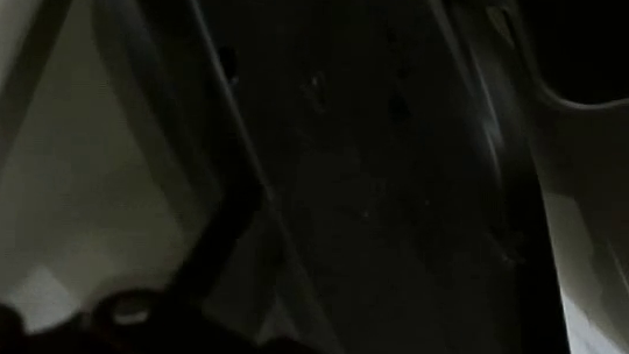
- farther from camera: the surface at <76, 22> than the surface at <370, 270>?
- No.
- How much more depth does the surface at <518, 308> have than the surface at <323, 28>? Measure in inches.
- 4.8 inches.
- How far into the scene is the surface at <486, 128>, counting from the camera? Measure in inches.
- 19.7 inches.
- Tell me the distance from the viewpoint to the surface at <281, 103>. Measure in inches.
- 11.5 inches.
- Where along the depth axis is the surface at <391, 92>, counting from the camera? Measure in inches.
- 15.2 inches.
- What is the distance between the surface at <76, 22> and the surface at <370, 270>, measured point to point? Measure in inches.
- 5.6 inches.
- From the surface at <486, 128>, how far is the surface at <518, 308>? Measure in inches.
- 4.2 inches.
